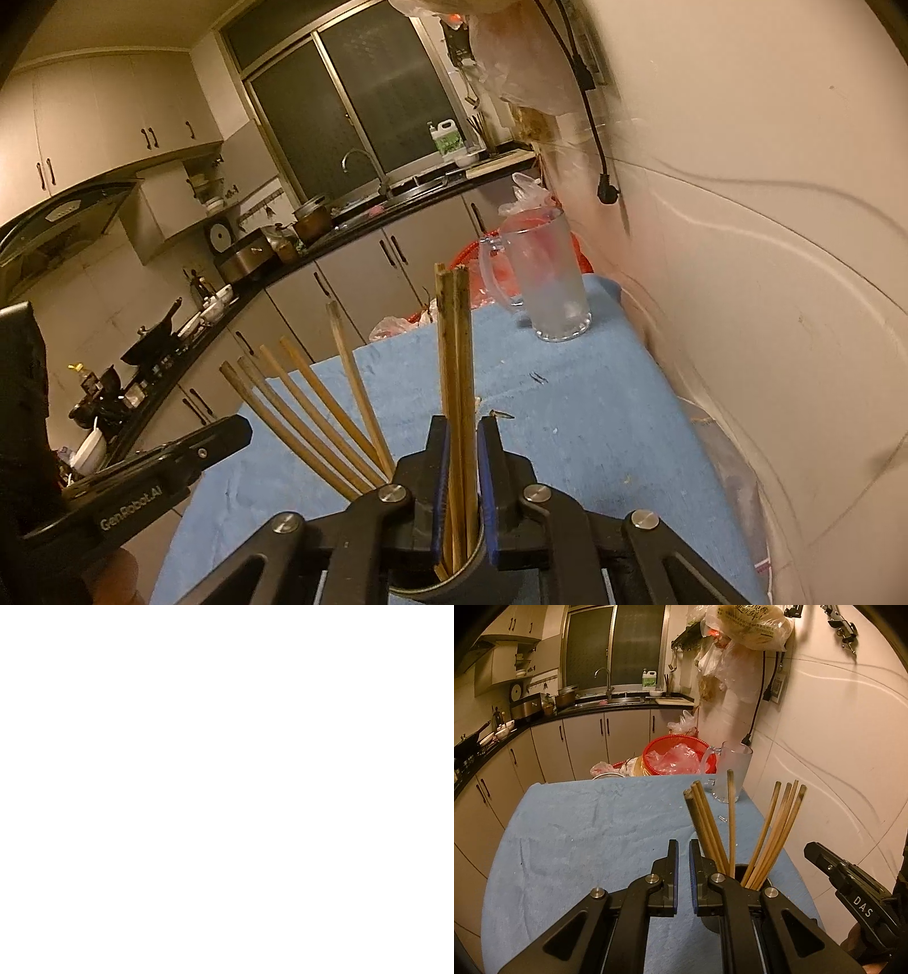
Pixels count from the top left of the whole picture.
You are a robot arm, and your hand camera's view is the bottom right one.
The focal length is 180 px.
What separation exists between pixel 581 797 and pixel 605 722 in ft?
3.371

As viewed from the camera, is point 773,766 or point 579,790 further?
point 773,766

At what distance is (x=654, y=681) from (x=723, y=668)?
1.377 meters

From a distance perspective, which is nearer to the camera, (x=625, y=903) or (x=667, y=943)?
(x=625, y=903)

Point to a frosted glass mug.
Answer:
[737,772]

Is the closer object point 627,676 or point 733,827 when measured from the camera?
point 733,827

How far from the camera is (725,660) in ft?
1.459

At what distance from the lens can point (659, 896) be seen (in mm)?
72

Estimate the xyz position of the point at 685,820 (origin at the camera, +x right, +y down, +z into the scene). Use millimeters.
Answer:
(10, 47, 400)

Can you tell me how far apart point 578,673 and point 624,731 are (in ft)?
3.448

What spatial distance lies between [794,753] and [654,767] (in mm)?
513

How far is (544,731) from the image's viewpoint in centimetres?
105.3

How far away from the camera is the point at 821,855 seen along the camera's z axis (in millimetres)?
120

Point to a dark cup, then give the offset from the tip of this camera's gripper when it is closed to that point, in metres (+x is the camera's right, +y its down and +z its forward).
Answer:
(738, 870), offset (0.078, 0.059, 0.079)

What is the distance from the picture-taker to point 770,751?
0.520 meters

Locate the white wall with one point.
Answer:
(837, 761)

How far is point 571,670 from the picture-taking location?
1220mm

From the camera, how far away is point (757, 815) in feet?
1.432

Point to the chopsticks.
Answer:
(766,831)

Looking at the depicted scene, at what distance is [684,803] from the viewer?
0.446 m

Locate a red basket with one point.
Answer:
(677, 744)

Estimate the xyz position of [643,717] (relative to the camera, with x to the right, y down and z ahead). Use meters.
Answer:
(-0.296, -0.641, 1.238)
